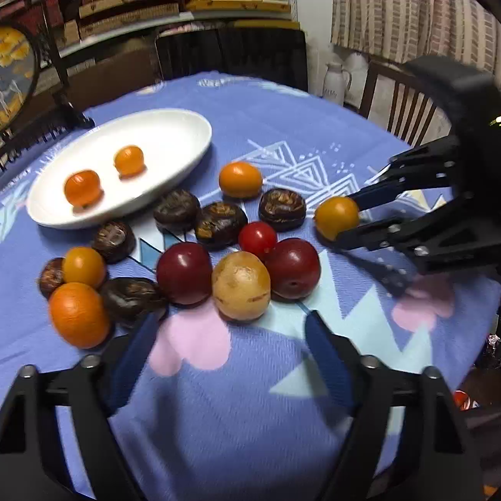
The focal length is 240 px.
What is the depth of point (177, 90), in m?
0.496
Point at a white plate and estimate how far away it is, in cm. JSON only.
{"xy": [174, 138], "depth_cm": 30.3}
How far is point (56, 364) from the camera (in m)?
0.132
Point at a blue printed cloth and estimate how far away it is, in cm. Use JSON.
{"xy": [229, 413], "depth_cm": 11.3}
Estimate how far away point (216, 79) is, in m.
0.525
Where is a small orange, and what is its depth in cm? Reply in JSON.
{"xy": [240, 180], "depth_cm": 20.3}
